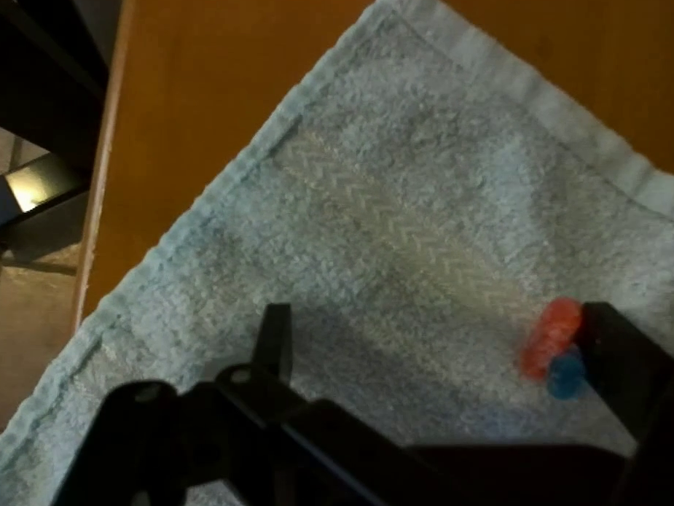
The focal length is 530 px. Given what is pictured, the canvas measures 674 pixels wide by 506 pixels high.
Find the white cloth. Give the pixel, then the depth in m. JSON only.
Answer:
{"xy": [406, 230], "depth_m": 0.170}

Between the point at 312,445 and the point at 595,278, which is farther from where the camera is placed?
the point at 595,278

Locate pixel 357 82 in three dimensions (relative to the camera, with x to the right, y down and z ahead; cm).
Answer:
(0.6, -5.4, 16.9)

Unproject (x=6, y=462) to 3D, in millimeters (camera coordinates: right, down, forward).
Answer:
(-100, 63, 161)

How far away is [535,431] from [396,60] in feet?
0.417

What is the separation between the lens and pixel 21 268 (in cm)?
104.5

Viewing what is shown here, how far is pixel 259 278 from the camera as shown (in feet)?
0.538

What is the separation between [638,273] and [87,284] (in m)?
0.177

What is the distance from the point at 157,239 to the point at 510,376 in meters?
0.120

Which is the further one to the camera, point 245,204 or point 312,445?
point 245,204

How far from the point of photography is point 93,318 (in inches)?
6.29

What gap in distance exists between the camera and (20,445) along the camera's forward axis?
16.2 cm

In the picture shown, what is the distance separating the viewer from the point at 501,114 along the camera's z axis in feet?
0.573

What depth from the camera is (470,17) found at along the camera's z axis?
17.9 centimetres

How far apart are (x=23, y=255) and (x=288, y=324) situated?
1081mm

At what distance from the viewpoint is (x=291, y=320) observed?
0.539ft

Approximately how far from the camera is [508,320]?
0.567 feet
